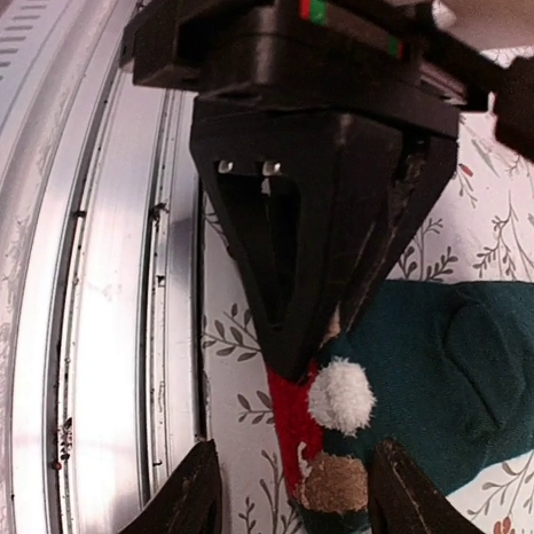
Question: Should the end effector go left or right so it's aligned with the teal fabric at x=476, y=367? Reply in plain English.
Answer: To line up with the teal fabric at x=476, y=367, the gripper must shift right.

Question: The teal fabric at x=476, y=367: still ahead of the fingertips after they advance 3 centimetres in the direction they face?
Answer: Yes.

